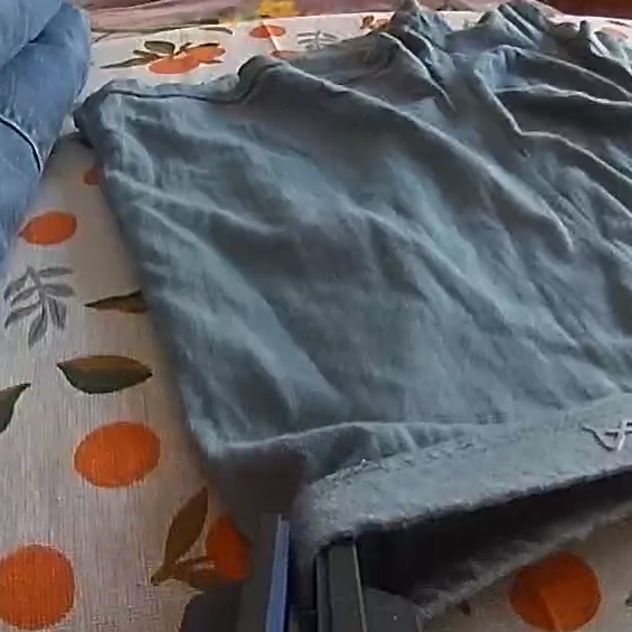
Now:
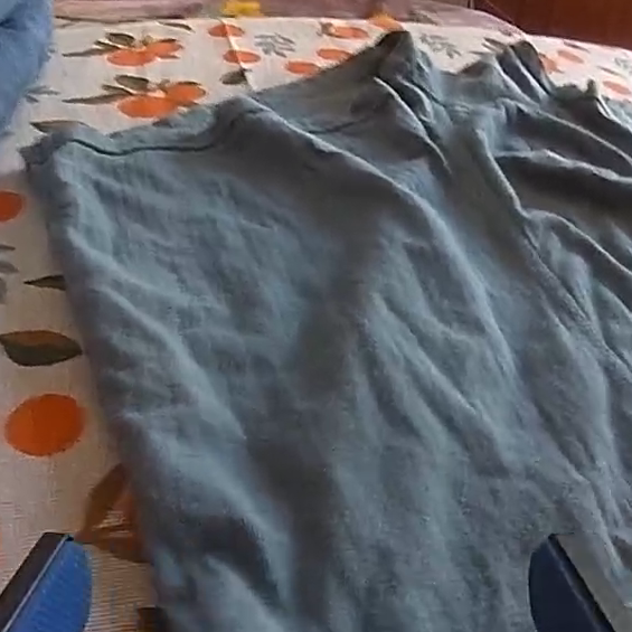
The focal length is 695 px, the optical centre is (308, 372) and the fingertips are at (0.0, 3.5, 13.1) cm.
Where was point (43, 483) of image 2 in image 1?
[121, 516]
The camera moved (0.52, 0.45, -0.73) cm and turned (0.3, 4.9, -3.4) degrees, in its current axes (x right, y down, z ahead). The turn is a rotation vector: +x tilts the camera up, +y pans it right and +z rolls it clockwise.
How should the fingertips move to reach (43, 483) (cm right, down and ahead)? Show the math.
Same point in image 1: (121, 516)
Lens distortion: large, but it mostly cancels out here
Corrected for the turn = (121, 516) rotated by (-0.3, -4.9, 3.4) degrees = (47, 510)
Parallax in y = 510 - 483 = 27 px
Pixels from centre = 510 - 372 = 138 px
Depth = (focal length * move down - pixels from centre * move ahead) / parallax = (695 * 0.45 - 138 * (-0.73)) / 27 = (312.75 - (-100.74)) / 27 = 413.49 / 27 = 15.3 cm
Right of the camera ~ -6.2 cm
Down from the camera ~ 2.6 cm
Offset = (right, down, depth) - fingertips = (-6.2, 2.6, 15.3) - (0.0, 3.5, 13.1) = (-6.2, -0.9, 2.2) cm
Between the fingers? no
